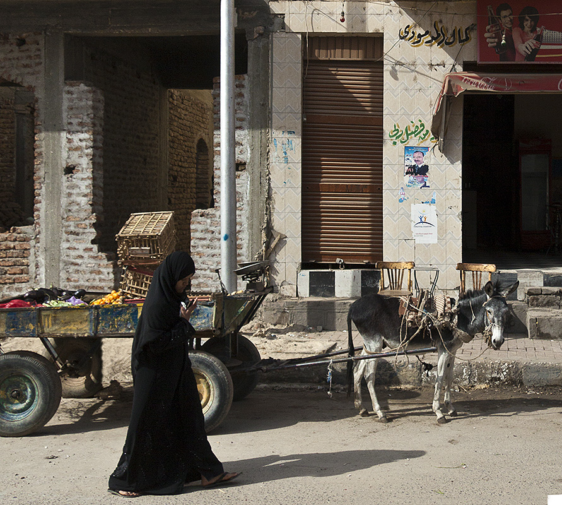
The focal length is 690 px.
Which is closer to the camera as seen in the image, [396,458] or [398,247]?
[396,458]

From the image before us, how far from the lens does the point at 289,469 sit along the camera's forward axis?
16.3ft

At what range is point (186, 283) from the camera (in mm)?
4719

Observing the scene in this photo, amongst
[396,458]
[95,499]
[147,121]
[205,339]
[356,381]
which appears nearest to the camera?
[95,499]

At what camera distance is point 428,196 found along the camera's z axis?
1029 cm

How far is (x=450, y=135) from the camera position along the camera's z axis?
1025 centimetres

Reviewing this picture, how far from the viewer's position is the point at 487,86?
9.47m

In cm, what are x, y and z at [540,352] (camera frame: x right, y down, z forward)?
(311, 120, 832)

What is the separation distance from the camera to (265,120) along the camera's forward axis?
10.2 metres

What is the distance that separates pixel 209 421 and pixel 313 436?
0.88 meters

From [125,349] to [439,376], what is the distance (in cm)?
374

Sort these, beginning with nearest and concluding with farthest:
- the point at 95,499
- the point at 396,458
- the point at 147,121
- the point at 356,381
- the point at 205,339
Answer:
the point at 95,499, the point at 396,458, the point at 356,381, the point at 205,339, the point at 147,121

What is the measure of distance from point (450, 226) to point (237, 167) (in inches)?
129

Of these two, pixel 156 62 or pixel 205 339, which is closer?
pixel 205 339

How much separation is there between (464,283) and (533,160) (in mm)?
6638

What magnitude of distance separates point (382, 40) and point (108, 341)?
5844 millimetres

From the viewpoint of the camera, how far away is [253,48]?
33.5ft

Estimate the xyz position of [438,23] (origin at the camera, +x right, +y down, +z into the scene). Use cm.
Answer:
(230, -335, 1012)

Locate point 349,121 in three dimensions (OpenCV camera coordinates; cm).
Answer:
(102, -196, 1040)

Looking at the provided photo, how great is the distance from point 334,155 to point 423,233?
177 centimetres

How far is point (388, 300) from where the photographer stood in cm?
661

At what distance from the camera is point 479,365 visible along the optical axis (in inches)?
303

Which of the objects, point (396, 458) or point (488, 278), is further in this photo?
point (488, 278)
